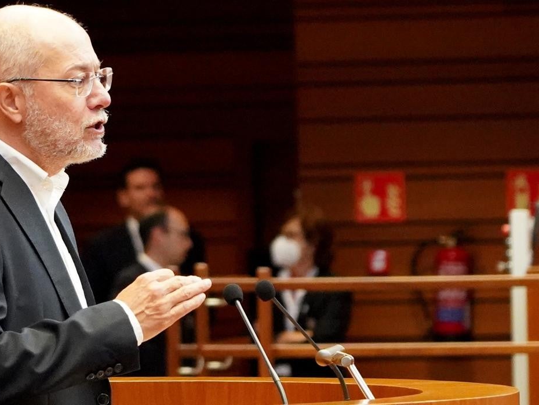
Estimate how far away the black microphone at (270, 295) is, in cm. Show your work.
Opposite edges: (255, 284), (349, 395)
Actual size parallel to the image plane ~ 30.6 cm
Apparent size = sqrt((349 - 255)**2 + (395 - 284)**2) = 145 px
Focal length ~ 2150 px
Depth = focal length * actual size / apparent size = 2150 * 30.6 / 145 = 453.7 cm
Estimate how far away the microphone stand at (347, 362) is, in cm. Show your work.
Opposite edges: (315, 354), (375, 398)
Actual size parallel to the image plane ~ 14.5 cm
Apparent size = sqrt((375 - 315)**2 + (398 - 354)**2) = 74 px
Depth = focal length * actual size / apparent size = 2150 * 14.5 / 74 = 421.3 cm
